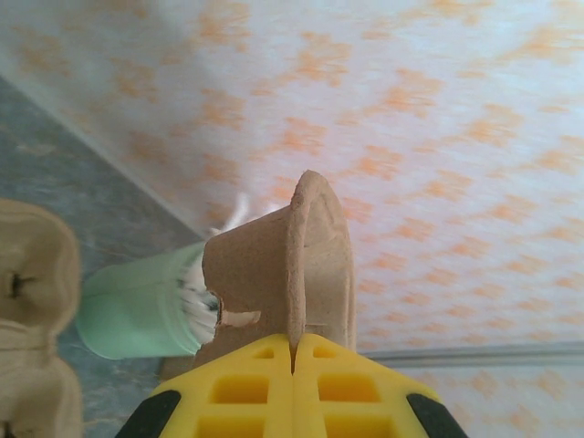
camera-to-brown pulp cup carrier at (292,264) distance - 9.5 cm
spatial distance point (295,92) to point (139,215) - 25.5 cm
point (340,227) compared to point (485,146), nearer - Point (340,227)
point (139,215) camera range - 46.4 cm
depth difference (point (264,168) farther than point (295,92)) - 9.1 cm
Euclidean distance point (109,187) to the brown pulp cup carrier at (292,264) - 40.9 cm
